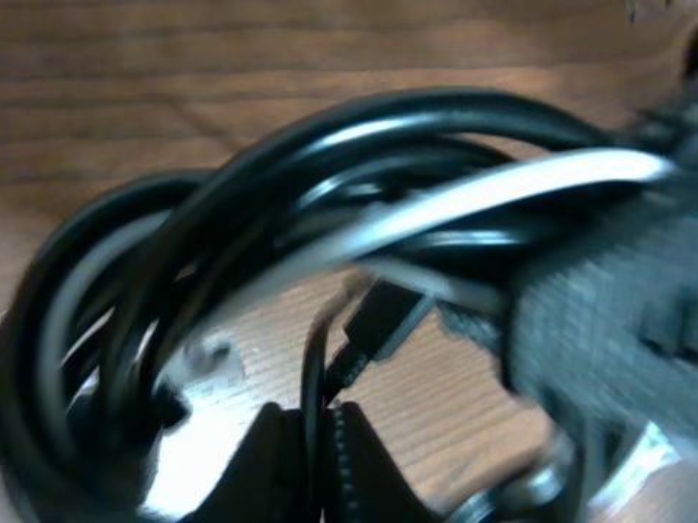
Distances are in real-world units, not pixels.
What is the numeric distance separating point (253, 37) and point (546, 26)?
0.175 metres

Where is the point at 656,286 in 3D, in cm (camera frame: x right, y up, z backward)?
(3.2, -0.3, -5.1)

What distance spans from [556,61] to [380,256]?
0.905ft

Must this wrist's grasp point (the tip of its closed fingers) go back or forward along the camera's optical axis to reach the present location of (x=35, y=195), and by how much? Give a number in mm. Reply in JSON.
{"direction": "forward", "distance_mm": 66}

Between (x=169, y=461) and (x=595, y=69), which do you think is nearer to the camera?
(x=169, y=461)

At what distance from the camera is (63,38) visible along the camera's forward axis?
0.529 ft

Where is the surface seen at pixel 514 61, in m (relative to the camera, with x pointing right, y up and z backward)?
(0.090, 0.110, -0.265)

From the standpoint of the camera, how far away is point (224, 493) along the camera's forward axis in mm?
60

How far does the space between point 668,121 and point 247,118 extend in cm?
16.3

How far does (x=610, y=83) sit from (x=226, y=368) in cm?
28.5

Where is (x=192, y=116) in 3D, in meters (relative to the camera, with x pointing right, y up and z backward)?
(-0.063, 0.058, -0.186)

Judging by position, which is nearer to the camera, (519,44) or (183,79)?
(183,79)

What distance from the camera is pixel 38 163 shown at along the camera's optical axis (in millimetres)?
160

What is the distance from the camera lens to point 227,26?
189 mm

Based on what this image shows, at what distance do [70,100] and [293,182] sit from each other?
0.482 ft

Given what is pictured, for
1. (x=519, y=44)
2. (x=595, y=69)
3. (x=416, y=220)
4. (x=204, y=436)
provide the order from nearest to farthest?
1. (x=416, y=220)
2. (x=204, y=436)
3. (x=519, y=44)
4. (x=595, y=69)

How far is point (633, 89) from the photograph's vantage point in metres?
0.315

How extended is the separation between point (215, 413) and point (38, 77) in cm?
14.7

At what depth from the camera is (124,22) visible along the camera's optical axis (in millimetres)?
171

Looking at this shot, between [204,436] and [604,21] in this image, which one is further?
[604,21]

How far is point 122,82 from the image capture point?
17.2 centimetres

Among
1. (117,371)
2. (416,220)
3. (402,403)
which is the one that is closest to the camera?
(416,220)

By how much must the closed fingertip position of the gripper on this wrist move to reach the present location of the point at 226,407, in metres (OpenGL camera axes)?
(-0.045, -0.029, -0.106)

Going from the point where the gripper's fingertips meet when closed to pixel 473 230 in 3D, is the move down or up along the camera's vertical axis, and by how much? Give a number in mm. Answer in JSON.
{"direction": "up", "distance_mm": 37}

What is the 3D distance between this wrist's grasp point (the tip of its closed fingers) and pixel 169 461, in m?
0.126

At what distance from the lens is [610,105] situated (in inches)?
12.04

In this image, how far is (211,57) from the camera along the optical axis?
0.187 metres
